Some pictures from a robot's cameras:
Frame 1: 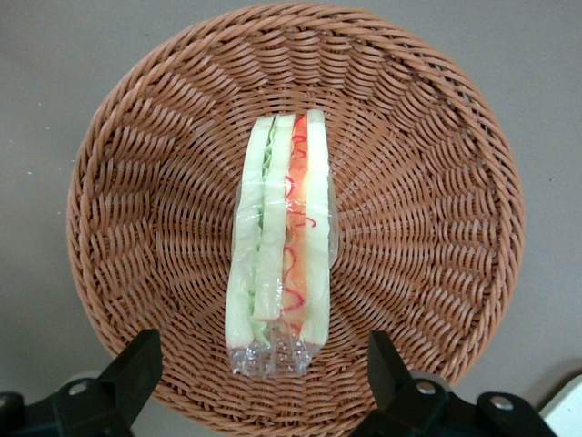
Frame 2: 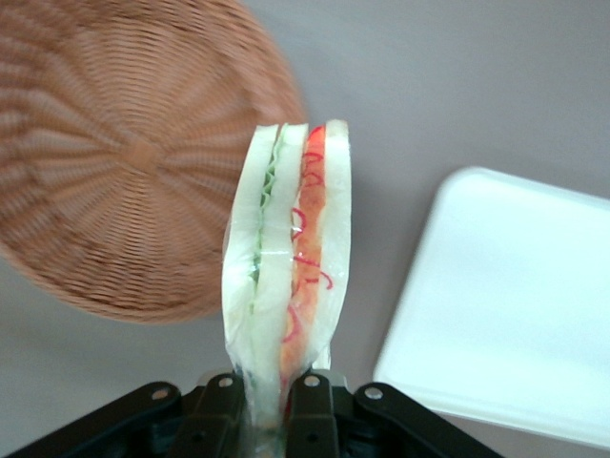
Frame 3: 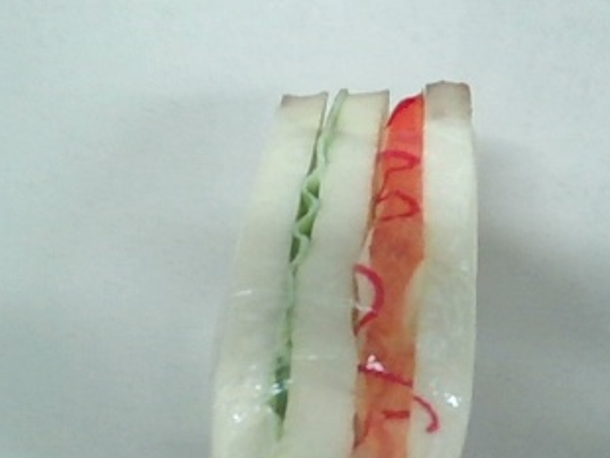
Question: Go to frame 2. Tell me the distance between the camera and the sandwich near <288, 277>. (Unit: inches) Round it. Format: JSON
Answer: {"value_in": 5}

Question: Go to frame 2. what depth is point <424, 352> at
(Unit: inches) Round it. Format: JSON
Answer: {"value_in": 16}

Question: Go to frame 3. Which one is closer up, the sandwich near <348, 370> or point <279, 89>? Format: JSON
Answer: {"value": "sandwich near <348, 370>"}

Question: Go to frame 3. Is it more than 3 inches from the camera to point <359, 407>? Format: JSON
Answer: {"value": true}

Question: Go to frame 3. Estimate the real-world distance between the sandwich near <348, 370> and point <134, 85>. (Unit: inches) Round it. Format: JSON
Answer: {"value_in": 6}

